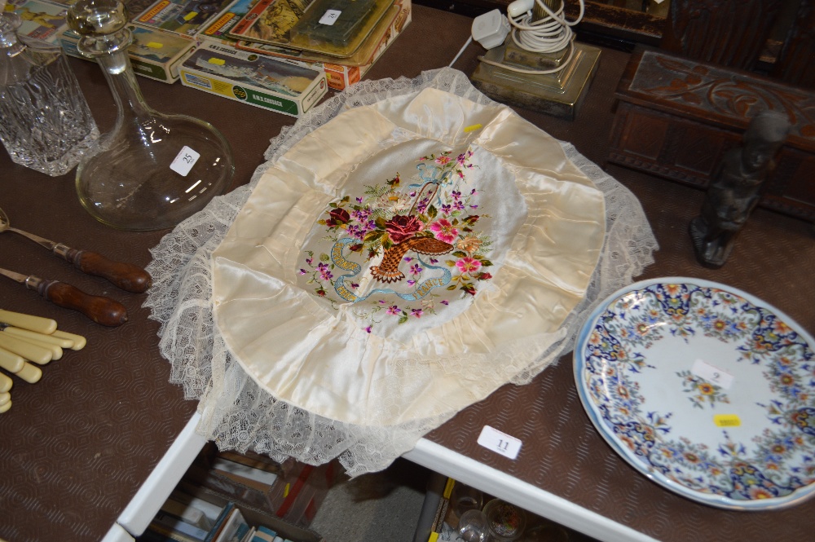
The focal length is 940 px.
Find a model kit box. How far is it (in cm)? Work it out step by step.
Location: (253, 79)
Endpoints: (182, 64), (323, 94)
Size in pixels = √((323 − 182)² + (94 − 64)²) = 144 px
Physical size ≈ 20.7 cm
Depth = focal length × physical size ÷ size in pixels = 940 × 20.7 ÷ 144 = 135.1 cm
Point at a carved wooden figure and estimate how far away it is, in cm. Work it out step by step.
Location: (737, 189)
Endpoints: (700, 262), (775, 111)
Size in pixels = √((775 − 700)² + (262 − 111)²) = 169 px
Physical size ≈ 18.6 cm
Depth = focal length × physical size ÷ size in pixels = 940 × 18.6 ÷ 169 = 103.5 cm
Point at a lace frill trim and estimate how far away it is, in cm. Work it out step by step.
Location: (299, 427)
Endpoints: (173, 366), (641, 211)
Size in pixels = √((641 − 173)² + (366 − 211)²) = 493 px
Physical size ≈ 54.8 cm
Depth = focal length × physical size ÷ size in pixels = 940 × 54.8 ÷ 493 = 104.5 cm
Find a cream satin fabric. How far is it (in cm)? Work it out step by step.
Location: (425, 345)
Endpoints: (226, 339), (594, 189)
Size in pixels = √((594 − 226)² + (339 − 189)²) = 397 px
Physical size ≈ 45.4 cm
Depth = focal length × physical size ÷ size in pixels = 940 × 45.4 ÷ 397 = 107.5 cm
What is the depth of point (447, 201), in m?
1.155
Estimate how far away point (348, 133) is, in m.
1.218
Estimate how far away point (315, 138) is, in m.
1.210
